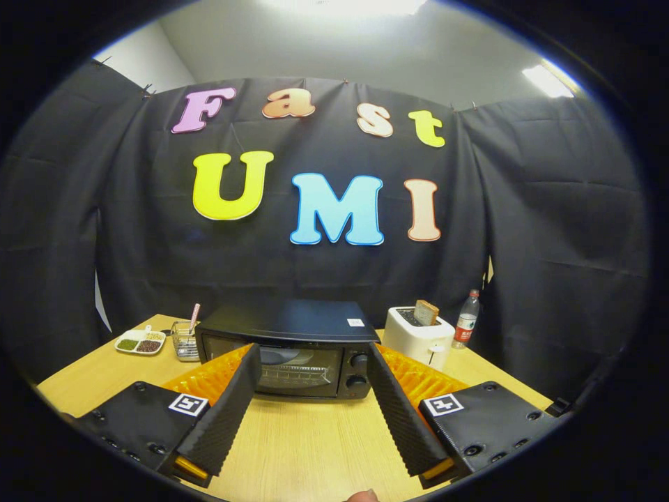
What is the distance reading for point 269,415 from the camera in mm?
301

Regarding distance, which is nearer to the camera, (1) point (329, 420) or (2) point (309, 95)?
(1) point (329, 420)

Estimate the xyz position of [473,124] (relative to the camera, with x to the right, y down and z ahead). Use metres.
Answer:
(0.789, -0.814, 0.897)

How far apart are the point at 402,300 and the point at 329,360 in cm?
65.2

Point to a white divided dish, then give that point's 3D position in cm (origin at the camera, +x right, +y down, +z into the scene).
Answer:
(140, 341), at (-57.2, 30.5, 43.7)

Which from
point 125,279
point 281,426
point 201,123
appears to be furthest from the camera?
point 201,123

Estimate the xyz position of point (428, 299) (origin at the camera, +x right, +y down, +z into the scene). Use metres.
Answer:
(0.430, 0.245, 0.950)

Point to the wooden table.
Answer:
(300, 440)

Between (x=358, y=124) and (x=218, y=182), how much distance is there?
2.272 feet

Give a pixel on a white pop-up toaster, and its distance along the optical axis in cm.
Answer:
[417,337], 45.4 cm

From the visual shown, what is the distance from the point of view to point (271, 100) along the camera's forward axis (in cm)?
84.6

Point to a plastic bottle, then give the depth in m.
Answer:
[467, 319], 0.572 m

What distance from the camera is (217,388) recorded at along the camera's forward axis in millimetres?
78

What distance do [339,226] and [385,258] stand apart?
237 millimetres

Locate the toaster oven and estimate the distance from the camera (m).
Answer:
(293,348), 0.329 m

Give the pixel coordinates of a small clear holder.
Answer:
[185,340]

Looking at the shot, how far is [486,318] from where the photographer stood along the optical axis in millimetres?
797

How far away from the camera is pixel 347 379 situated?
0.344 m

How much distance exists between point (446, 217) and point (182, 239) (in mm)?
1138

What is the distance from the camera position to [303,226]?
2.756 ft

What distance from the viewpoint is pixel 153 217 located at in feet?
2.332

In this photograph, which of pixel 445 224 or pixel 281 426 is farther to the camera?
pixel 445 224

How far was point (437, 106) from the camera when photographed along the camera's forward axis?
3.249ft
